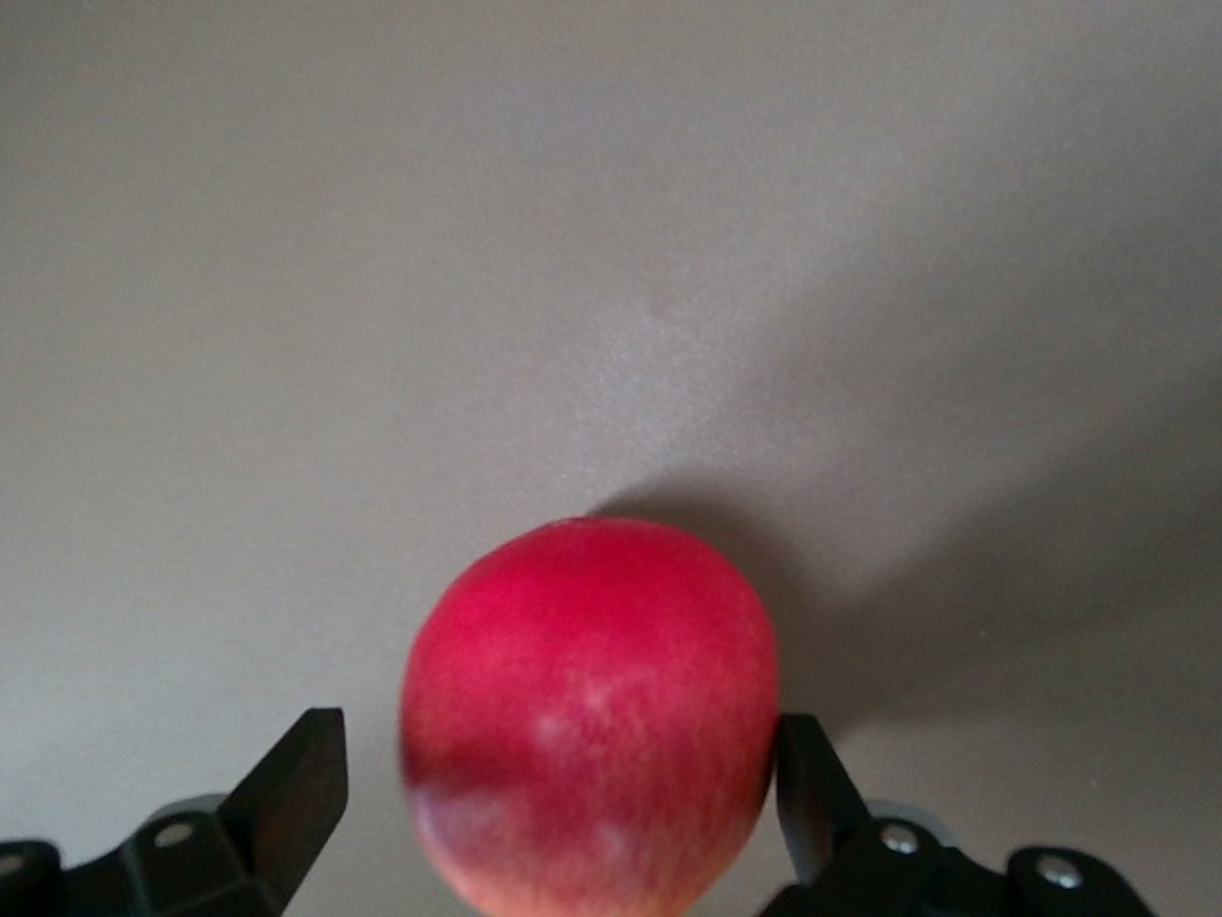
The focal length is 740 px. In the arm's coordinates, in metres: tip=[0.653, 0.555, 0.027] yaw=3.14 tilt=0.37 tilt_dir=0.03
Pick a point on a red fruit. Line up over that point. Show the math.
Red fruit: at (587, 725)
Going straight down, the gripper lands at: (567, 730)
Offset right in the image ≈ 0.018 m
Offset up in the image ≈ 0.019 m
Image right, in the arm's axes = (cos(yaw), sin(yaw)) = (cos(3.14), sin(3.14)) = (-1.000, 0.002)
Image up, in the arm's axes = (-sin(yaw), cos(yaw)) = (-0.002, -1.000)
Move = offset right × image right + offset up × image up = 0.018 × (-1.000, 0.002) + 0.019 × (-0.002, -1.000) = (-0.018, -0.019) m
Goal = tip + move = (0.653, 0.555) + (-0.018, -0.019) = (0.635, 0.536) m
Distance to move = √((-0.018)² + (-0.019)²) = 0.026 m
Lined up to begin with (within 0.02 m)? 0.026 ≥ 0.02, so no
